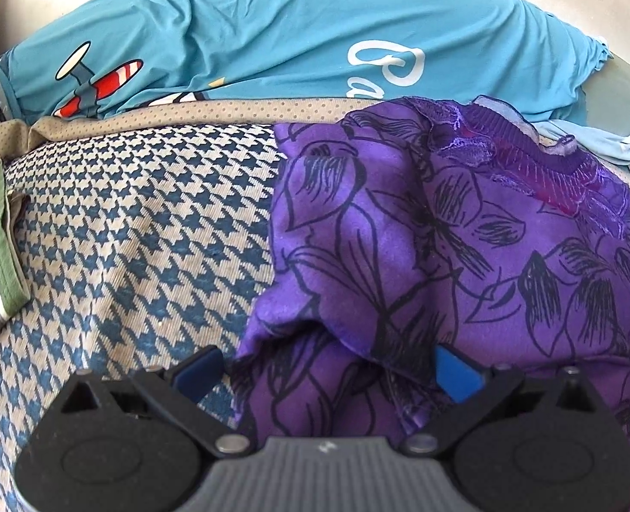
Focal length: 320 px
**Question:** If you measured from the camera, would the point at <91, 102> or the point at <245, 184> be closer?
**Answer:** point at <245, 184>

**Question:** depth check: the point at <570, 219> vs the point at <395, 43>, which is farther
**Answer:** point at <395, 43>

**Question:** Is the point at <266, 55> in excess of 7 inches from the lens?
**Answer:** Yep.

